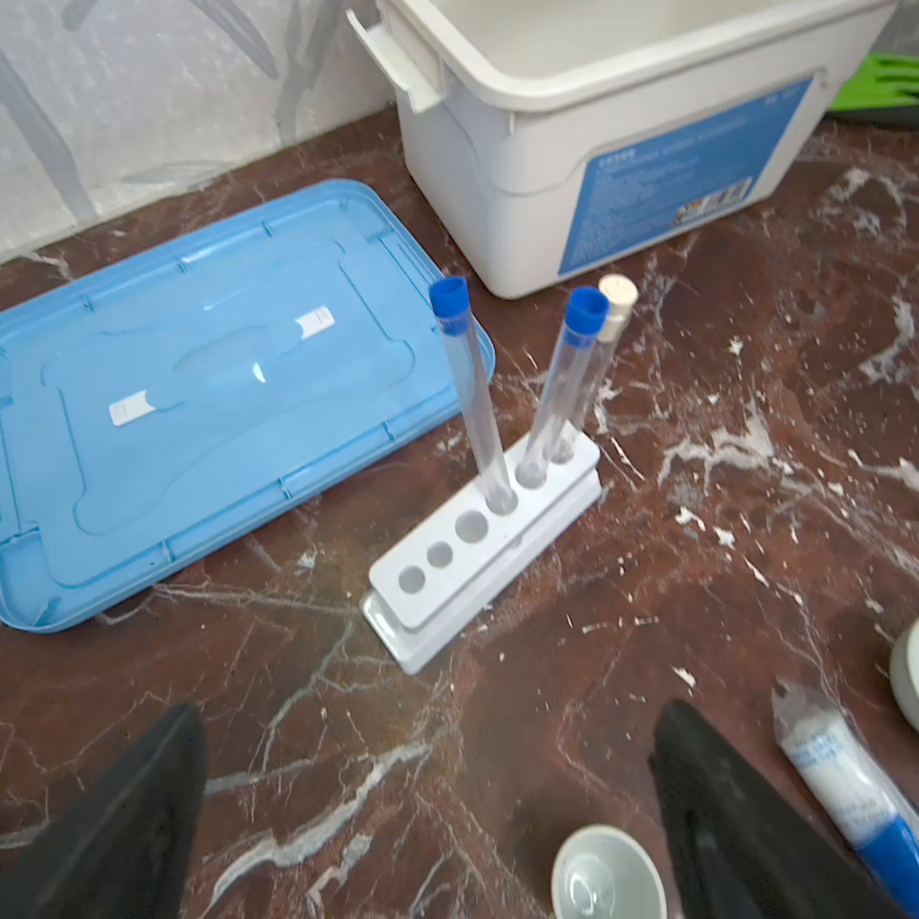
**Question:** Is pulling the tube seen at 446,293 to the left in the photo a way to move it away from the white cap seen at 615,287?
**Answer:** yes

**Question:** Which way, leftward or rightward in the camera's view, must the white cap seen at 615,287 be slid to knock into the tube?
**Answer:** leftward

